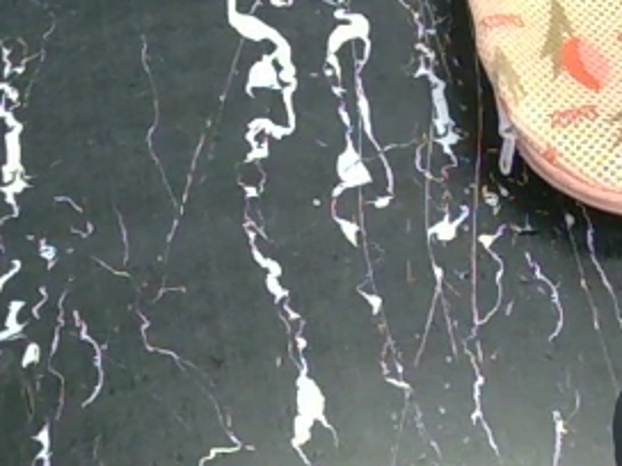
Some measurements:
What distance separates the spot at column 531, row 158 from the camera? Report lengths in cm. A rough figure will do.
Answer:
about 40 centimetres
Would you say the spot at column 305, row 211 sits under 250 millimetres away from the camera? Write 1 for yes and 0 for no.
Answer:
0
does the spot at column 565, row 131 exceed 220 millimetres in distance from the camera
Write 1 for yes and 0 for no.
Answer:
1
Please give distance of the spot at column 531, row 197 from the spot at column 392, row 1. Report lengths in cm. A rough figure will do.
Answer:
about 12 centimetres
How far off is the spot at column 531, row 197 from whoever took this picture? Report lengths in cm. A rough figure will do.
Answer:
about 43 centimetres
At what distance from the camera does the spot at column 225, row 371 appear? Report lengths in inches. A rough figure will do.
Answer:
about 15 inches
